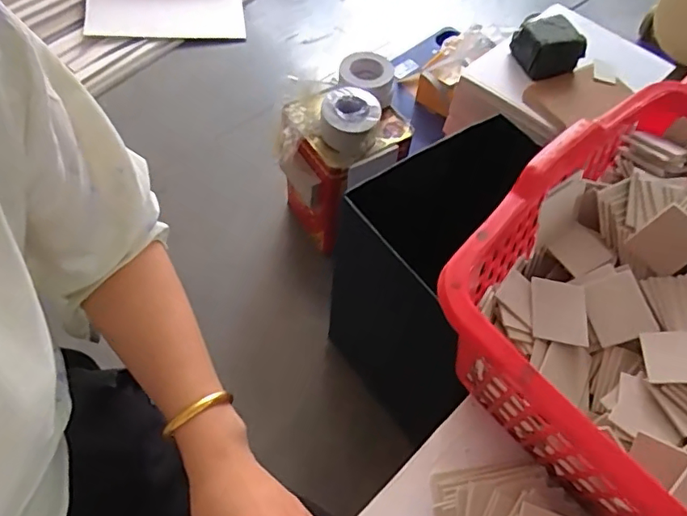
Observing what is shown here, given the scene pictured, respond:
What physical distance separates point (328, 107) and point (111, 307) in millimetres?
844

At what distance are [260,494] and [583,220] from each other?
1.173ft

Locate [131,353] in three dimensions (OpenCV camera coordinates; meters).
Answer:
(-0.170, 0.077, 0.433)

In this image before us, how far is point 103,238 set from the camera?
1.272ft

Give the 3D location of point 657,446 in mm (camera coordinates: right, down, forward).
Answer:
(207, 124, 351)

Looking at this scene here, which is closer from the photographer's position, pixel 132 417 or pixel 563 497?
pixel 563 497

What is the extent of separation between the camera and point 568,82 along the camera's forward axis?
129.0cm

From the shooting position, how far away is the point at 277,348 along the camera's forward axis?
138.8 centimetres

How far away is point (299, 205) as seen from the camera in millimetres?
1475

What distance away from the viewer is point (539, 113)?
123.0cm

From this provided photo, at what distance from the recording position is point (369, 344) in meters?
1.264

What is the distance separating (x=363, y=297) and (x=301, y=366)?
9.92 inches

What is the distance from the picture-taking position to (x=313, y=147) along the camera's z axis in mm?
1208

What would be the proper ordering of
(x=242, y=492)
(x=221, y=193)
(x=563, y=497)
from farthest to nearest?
(x=221, y=193), (x=563, y=497), (x=242, y=492)

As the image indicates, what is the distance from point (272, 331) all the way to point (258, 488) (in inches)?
39.78

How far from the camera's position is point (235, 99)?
2083 millimetres

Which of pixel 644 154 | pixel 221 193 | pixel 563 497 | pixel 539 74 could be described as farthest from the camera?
pixel 221 193

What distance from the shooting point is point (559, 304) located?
0.440 meters

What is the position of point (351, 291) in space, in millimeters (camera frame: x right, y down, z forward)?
(18, 80, 1280)

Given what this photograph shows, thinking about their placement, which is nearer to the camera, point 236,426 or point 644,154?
point 236,426

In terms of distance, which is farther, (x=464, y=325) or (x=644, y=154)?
(x=644, y=154)

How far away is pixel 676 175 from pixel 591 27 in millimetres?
1106

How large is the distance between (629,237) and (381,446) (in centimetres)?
91.8
